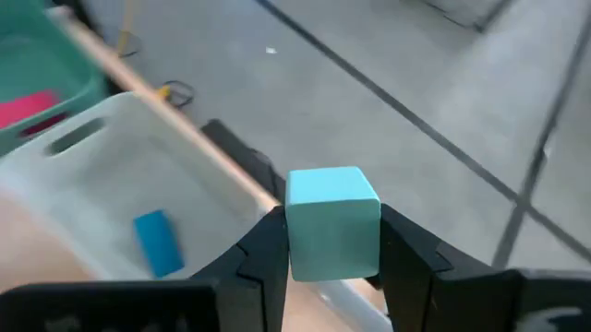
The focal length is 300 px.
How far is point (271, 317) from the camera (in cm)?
7.5
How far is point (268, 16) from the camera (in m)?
1.846
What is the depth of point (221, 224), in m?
0.344
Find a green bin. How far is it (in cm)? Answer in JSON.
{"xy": [37, 65], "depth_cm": 37.4}
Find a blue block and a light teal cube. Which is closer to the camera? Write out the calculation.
Blue block: at (158, 242), depth ≈ 30.7 cm
Light teal cube: at (332, 231), depth ≈ 9.5 cm
Compare the depths: 9.5 < 30.7
Closer to the camera: light teal cube
